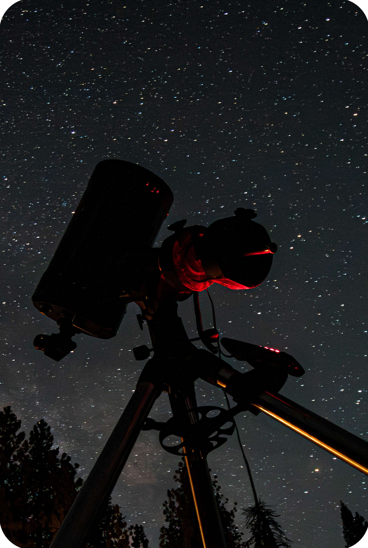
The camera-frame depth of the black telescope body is 1244 millimetres.
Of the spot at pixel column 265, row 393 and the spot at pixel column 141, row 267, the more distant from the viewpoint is the spot at pixel column 141, row 267.
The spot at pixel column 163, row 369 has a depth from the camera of 1039 millimetres.
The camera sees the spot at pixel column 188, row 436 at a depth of 1006 millimetres.
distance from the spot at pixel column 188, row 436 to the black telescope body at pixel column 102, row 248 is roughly 536 millimetres
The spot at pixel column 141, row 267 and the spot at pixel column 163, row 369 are 247 millimetres apart.
